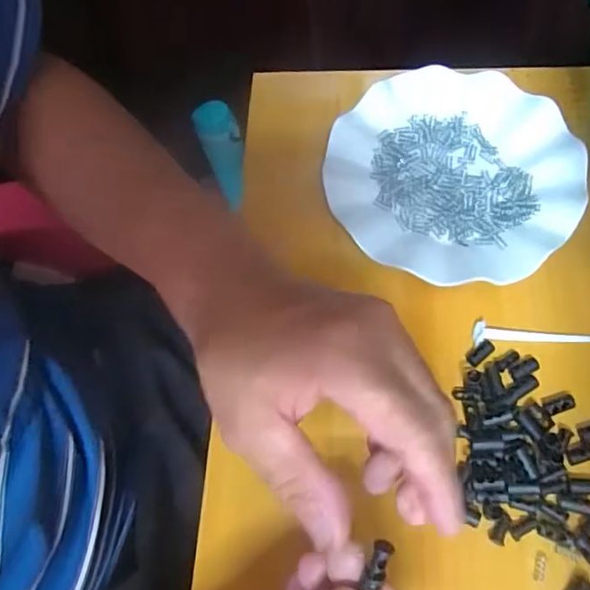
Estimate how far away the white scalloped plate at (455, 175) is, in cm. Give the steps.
Opposite edges: (321, 175), (588, 175)
Real span ≈ 19.7 cm
Span in the image = 588 − 321 = 267 px
Focal length ≈ 550 px
Depth = focal length × real span ÷ span in the image = 550 × 19.7 ÷ 267 = 40.6 cm
